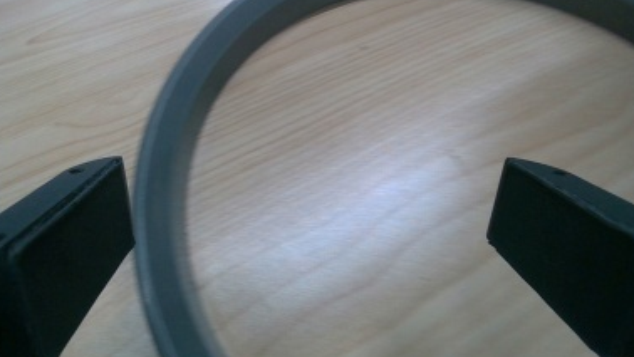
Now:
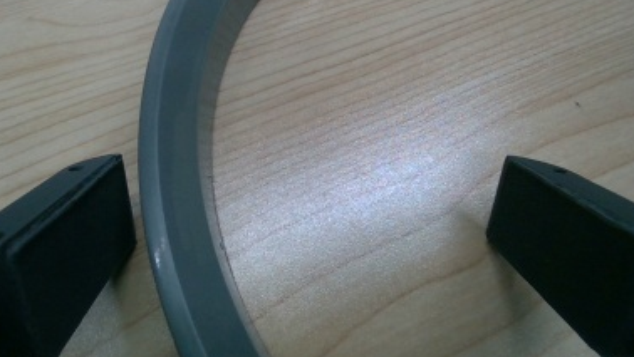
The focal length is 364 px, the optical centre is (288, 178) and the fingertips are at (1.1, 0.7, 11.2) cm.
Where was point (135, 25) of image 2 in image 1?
[131, 122]
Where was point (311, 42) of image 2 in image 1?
[257, 124]
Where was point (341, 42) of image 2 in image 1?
[279, 122]
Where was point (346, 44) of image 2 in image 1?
[283, 123]
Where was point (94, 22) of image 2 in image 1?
[102, 122]
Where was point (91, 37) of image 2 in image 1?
[100, 134]
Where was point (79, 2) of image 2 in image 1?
[91, 107]
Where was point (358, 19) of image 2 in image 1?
[292, 102]
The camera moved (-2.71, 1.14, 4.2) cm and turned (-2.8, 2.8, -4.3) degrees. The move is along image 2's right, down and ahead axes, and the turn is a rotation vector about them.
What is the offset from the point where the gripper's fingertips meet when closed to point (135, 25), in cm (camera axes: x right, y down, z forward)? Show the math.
Same point in image 1: (131, 122)
Lens distortion: small
Without the rotation = (131, 122) rotated by (2.8, -2.8, 4.3) degrees = (113, 89)
Parallax in y = 89 − 25 = 64 px
Pixels from centre = 89 − 178 = -89 px
Depth = (focal length × move down − pixels from centre × move ahead) / parallax = (364 × 1.14 − (-89) × 4.2) / 64 = (414.96 − (-373.8)) / 64 = 788.76 / 64 = 12.3 cm
Right of the camera = (x − centre x) × depth / focal length = (135 − 288) × 12.3 / 364 = -5.2 cm
Down from the camera = (y − centre y) × depth / focal length = (25 − 178) × 12.3 / 364 = -5.2 cm
From the fingertips = (right, down, depth) − fingertips = (-5.2, -5.2, 12.3) − (1.1, 0.7, 11.2) = (-6.3, -5.9, 1.1) cm
Between the fingers? no
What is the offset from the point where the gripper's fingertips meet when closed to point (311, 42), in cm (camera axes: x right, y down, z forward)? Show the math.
Same point in image 1: (257, 124)
Lens distortion: small
Without the rotation = (257, 124) rotated by (2.8, -2.8, 4.3) degrees = (244, 102)
Parallax in x = 244 − 311 = -67 px
Pixels from centre = 244 − 288 = -44 px
Depth = (focal length × move right − pixels from centre × move ahead) / parallax = (364 × (-2.71) − (-44) × 4.2) / (-67) = (-986.44 − (-184.8)) / (-67) = -801.64 / (-67) = 12.0 cm
Right of the camera = (x − centre x) × depth / focal length = (311 − 288) × 12.0 / 364 = 0.8 cm
Down from the camera = (y − centre y) × depth / focal length = (42 − 178) × 12.0 / 364 = -4.5 cm
From the fingertips = (right, down, depth) − fingertips = (0.8, -4.5, 12.0) − (1.1, 0.7, 11.2) = (-0.3, -5.2, 0.8) cm
Between the fingers? no
